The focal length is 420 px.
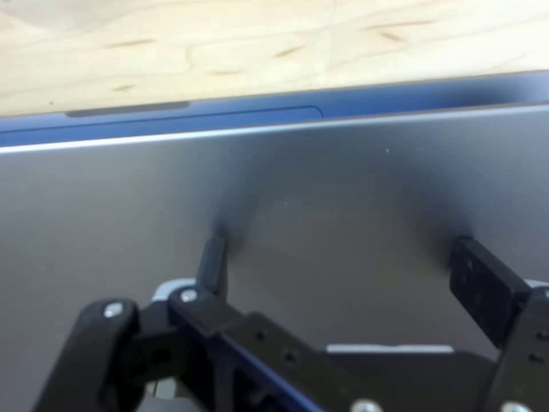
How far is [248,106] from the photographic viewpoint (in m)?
0.173

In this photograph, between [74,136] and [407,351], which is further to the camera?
[74,136]

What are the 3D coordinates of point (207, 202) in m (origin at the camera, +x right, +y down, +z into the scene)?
(-0.024, -0.001, 0.153)

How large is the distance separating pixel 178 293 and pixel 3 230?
0.296 ft

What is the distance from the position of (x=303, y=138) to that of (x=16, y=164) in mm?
101

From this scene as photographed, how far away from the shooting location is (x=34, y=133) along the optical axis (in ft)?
0.581

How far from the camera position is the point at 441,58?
17.2cm

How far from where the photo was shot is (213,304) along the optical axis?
0.111 m

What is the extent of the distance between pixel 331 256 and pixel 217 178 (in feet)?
0.177

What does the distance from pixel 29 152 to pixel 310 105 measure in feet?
0.350

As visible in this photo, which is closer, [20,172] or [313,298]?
[20,172]

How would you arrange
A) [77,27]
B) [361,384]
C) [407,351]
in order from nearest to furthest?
[361,384] → [407,351] → [77,27]

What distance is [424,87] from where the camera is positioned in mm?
171

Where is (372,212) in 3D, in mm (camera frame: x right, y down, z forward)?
(36, 2, 155)

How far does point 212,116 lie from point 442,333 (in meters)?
0.134

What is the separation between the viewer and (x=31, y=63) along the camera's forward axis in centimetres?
17.5

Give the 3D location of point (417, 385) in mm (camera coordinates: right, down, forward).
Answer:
(29, 37, 87)

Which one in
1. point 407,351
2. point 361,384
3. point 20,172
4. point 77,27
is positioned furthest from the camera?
point 77,27

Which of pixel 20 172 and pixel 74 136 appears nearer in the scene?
pixel 20 172

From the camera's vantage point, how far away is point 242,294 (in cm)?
17.3

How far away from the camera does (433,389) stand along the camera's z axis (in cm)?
8.5

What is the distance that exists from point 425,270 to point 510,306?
0.042m

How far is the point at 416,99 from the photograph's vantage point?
0.173m
